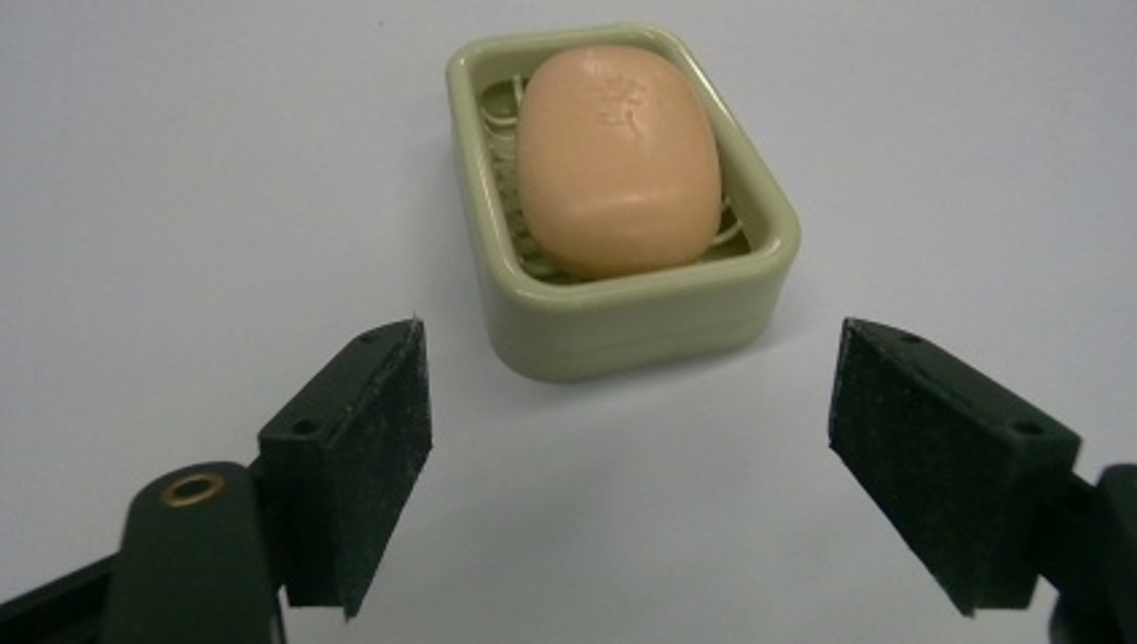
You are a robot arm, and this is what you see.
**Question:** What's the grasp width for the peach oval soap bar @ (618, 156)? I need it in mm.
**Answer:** 54mm.

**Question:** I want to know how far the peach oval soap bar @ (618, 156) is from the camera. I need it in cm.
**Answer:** 14.9cm.

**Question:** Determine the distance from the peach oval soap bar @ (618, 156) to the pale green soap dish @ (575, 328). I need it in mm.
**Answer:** 45mm.

